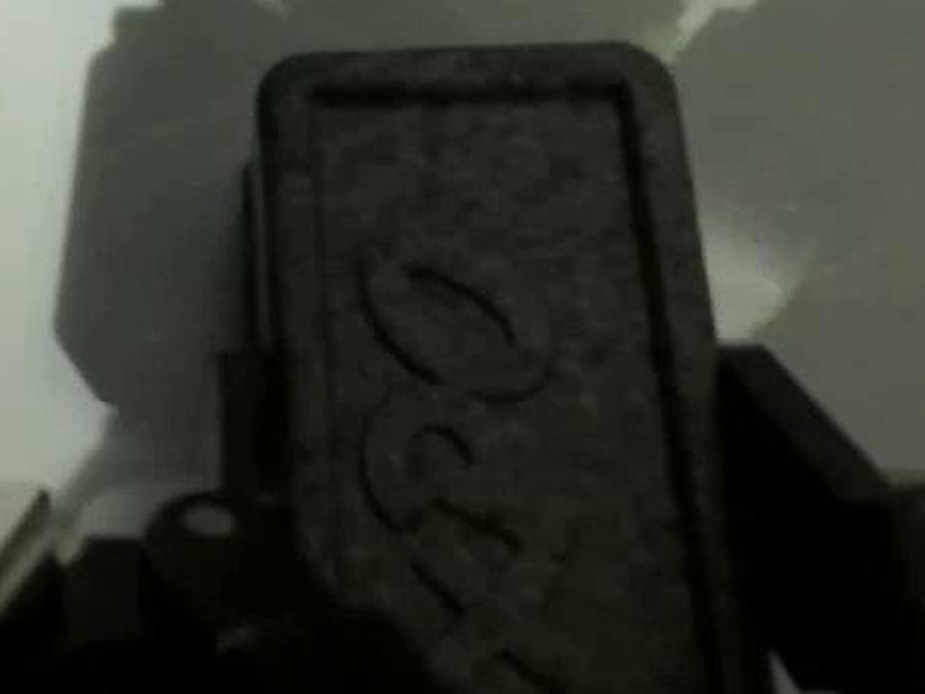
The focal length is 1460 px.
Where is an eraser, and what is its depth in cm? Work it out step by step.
Pixel: (486, 231)
Edge pixels: (249, 448), (714, 371)
Size in pixels = sqrt((714 - 249)^2 + (448 - 371)^2) = 471 px
Physical size: about 4.7 cm
Distance from the camera = focal length * physical size / size in pixels = 1460 * 4.7 / 471 = 14.6 cm
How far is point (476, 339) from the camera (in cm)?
14.8
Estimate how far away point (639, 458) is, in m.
0.145
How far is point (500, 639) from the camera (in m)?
0.137
